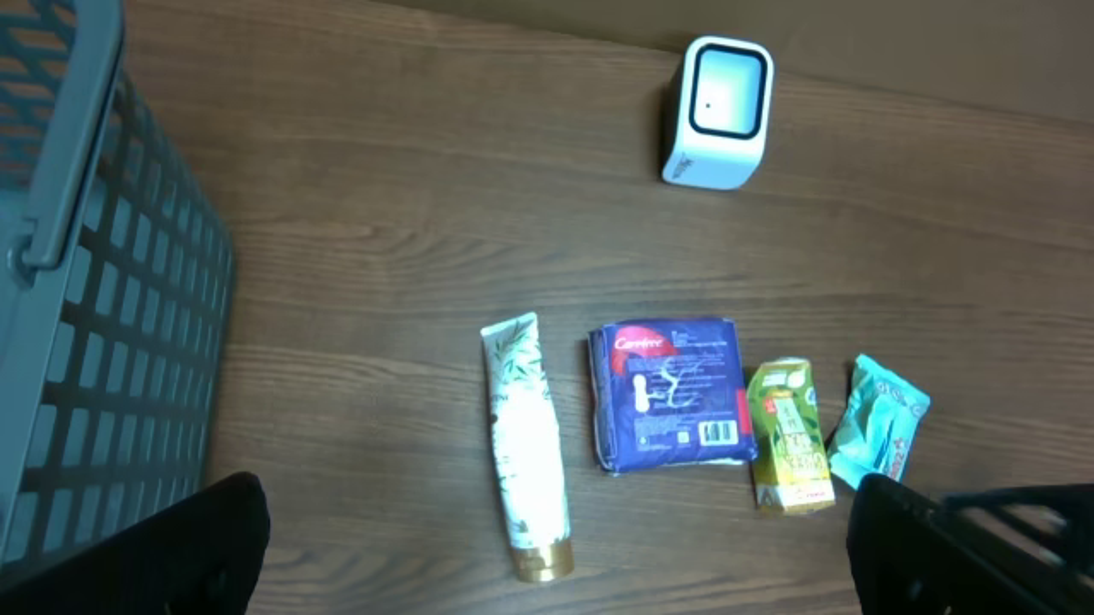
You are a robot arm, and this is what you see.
In a copy of this image mirrored left-to-right, is the pale green tissue packet near <886, 402> to the right or left of the white tube? -> left
Which side of the pale green tissue packet near <886, 402>, left or right from the camera's view, is farther from the white tube for a hand to reach in? -> right
